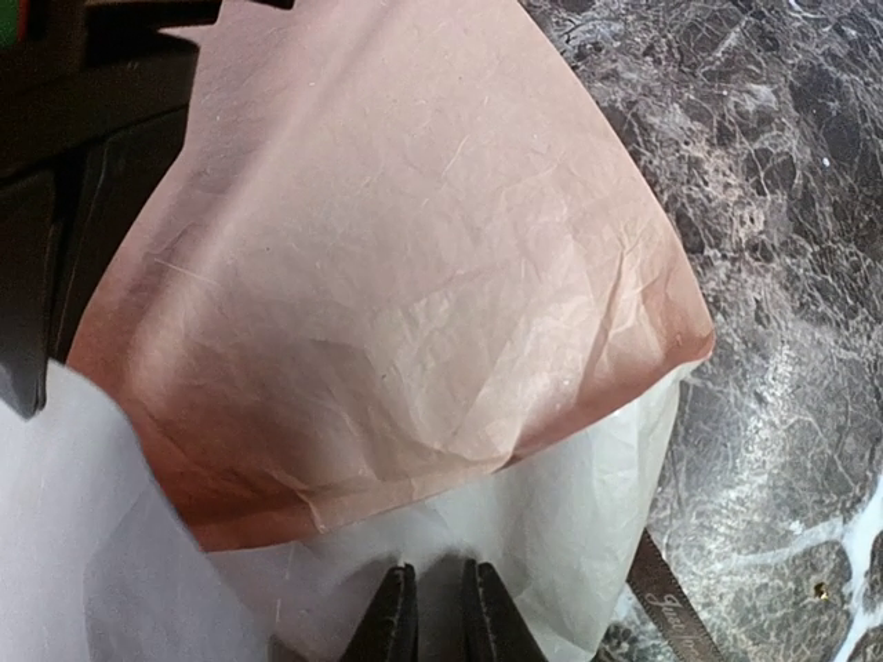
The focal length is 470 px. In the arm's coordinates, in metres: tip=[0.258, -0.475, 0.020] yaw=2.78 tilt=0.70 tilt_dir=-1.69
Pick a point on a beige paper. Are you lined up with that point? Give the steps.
Beige paper: at (403, 268)
Where the gripper would land if lowered vertically: (443, 579)
Gap right in the image ≈ -0.007 m
Gap up in the image ≈ 0.073 m
Image right, in the arm's axes = (cos(yaw), sin(yaw)) = (cos(2.78), sin(2.78)) = (-0.935, 0.354)
Image up, in the arm's axes = (-sin(yaw), cos(yaw)) = (-0.354, -0.935)
Move = gap right × image right + gap up × image up = -0.007 × (-0.935, 0.354) + 0.073 × (-0.354, -0.935) = (-0.019, -0.071) m
Goal = tip + move = (0.258, -0.475) + (-0.019, -0.071) = (0.239, -0.546) m
Length of the move = √((-0.019)² + (-0.071)²) = 0.073 m
Lined up (within 0.02 m)? 0.073 ≥ 0.02, so no
